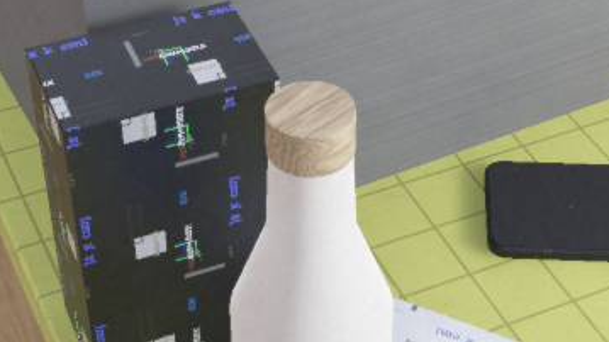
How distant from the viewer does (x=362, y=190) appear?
2.646 feet

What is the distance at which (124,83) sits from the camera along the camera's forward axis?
619mm

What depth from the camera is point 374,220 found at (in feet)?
2.59

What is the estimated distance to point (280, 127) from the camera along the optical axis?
0.49 metres

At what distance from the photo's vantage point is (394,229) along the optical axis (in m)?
0.78

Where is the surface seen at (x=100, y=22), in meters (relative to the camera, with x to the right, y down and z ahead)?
(-0.090, -0.066, 0.663)

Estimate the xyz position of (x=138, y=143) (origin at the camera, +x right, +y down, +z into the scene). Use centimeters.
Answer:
(-6.8, -1.1, 61.5)

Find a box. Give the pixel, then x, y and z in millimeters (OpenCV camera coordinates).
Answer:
[153, 183], at (-63, 5, 632)

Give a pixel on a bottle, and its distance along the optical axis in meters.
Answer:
[311, 339], 0.528 meters

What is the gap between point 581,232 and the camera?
0.77m

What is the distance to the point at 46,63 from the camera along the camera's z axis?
62.9cm

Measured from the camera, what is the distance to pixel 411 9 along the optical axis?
74.6 centimetres
